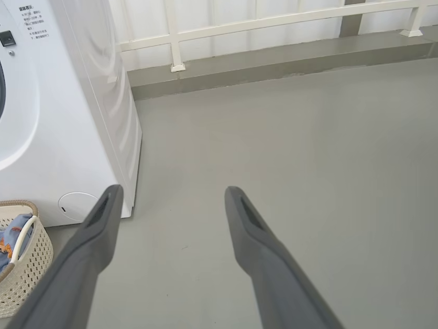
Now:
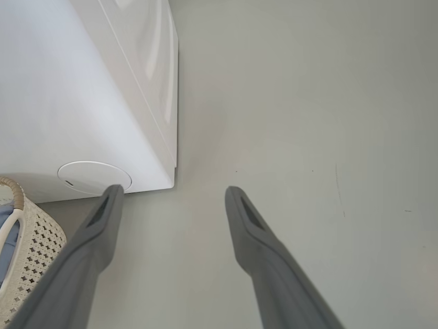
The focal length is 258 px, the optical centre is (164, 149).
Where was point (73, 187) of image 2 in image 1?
[65, 213]
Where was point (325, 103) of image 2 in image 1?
[223, 173]
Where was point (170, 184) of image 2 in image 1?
[129, 215]
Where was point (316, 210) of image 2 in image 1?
[210, 227]
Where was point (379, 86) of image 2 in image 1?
[252, 165]
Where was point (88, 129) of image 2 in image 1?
[87, 170]
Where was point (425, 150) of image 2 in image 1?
[270, 197]
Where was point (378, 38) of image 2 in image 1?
[257, 139]
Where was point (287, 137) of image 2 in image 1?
[200, 191]
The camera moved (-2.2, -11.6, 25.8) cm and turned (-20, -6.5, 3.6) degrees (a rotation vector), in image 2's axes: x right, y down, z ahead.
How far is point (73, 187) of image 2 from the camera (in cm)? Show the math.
In image 1: (65, 213)
Lens distortion: small
Without the rotation = (65, 213) rotated by (20, 6.5, -3.6) degrees = (101, 126)
Shift in y = 126 - 187 = -61 px
Pixels from centre = 126 - 149 = -23 px
Depth = (focal length · move down - pixels from centre · move ahead) / shift = (258 · (-11.6) - (-23) · 25.8) / (-61) = (-2992.8 - (-593.4)) / (-61) = -2399.4 / (-61) = 39.3 cm
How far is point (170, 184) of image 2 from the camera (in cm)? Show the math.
In image 1: (129, 215)
Lens distortion: small
Without the rotation = (129, 215) rotated by (20, 6.5, -3.6) degrees = (161, 124)
Shift in y = 124 - 184 = -60 px
Pixels from centre = 124 - 149 = -25 px
Depth = (focal length · move down - pixels from centre · move ahead) / shift = (258 · (-11.6) - (-25) · 25.8) / (-60) = (-2992.8 - (-645)) / (-60) = -2347.8 / (-60) = 39.1 cm
